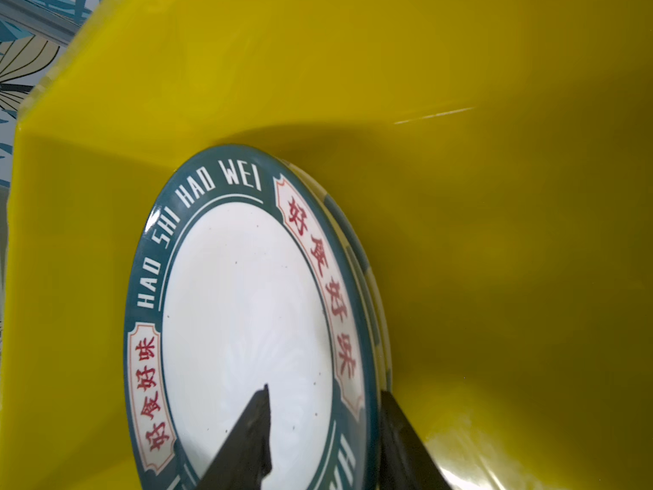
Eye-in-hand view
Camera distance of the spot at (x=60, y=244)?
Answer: ~18.3 centimetres
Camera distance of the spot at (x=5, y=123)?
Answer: ~44.5 centimetres
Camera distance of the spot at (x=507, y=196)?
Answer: ~10.3 centimetres
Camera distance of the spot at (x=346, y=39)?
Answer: ~7.9 centimetres
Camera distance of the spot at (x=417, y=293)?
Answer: ~12.1 centimetres
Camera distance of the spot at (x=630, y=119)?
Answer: ~8.6 centimetres
